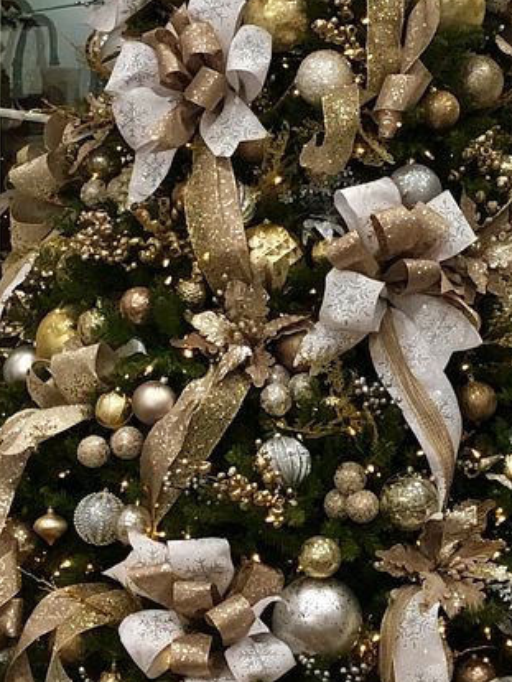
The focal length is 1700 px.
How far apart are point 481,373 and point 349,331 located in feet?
0.74

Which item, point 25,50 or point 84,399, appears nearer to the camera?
point 84,399

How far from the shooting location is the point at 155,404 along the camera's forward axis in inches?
85.4

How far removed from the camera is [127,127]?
2.27m

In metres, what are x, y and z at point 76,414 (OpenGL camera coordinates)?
(-0.23, -0.09, -2.23)

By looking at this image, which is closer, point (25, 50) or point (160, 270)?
point (160, 270)

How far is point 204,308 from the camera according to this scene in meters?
2.24

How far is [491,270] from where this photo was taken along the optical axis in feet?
7.32

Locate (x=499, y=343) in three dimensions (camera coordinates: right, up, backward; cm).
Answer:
(32, 0, -223)

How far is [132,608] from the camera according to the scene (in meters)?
2.21

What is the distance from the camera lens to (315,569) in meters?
2.10

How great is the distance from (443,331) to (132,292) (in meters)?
0.41

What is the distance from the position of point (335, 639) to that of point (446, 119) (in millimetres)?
674

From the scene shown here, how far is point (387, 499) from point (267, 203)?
42 cm

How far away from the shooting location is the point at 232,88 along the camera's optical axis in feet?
7.26

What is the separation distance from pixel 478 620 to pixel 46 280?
780mm

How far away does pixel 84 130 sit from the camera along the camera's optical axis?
2.40 m

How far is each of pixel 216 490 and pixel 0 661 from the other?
39 centimetres

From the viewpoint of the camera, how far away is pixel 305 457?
6.98 feet

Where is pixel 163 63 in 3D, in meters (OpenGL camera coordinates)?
(-0.12, 0.36, -2.22)
